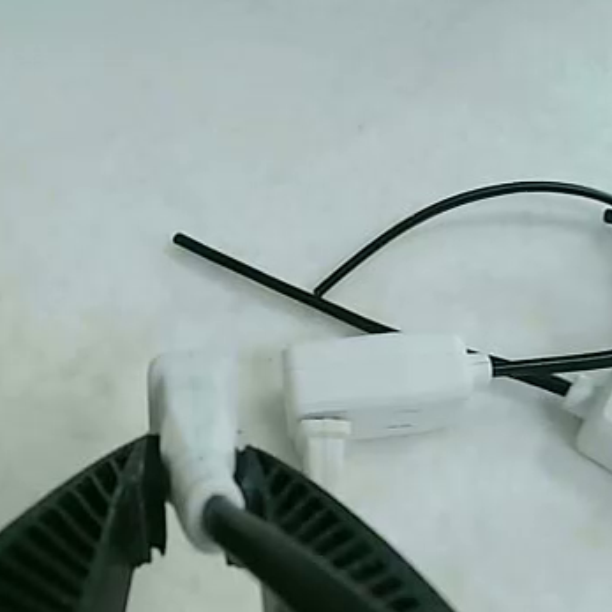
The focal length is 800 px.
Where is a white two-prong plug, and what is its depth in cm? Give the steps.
Pixel: (186, 420)
Endpoints: (161, 453), (235, 449)
Size in the image = √((235 - 161)² + (453 - 449)²) = 74 px
Actual size ≈ 1.3 cm
Distance from the camera = focal length · actual size / size in the image = 800 · 1.3 / 74 = 14.1 cm
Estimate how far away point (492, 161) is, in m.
0.29
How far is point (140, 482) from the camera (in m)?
0.13
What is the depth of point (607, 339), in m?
0.25
